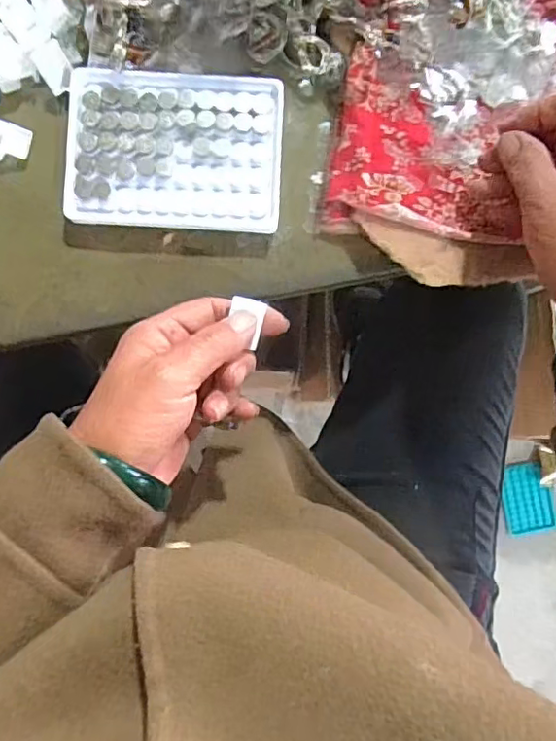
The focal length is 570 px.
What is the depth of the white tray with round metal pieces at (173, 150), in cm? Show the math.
Edge pixels: (66, 150), (281, 150)
True size ≈ 13.2 cm
Size in the image = 281 - 66 = 215 px
Depth = focal length * true size / size in the image = 570 * 13.2 / 215 = 35.0 cm
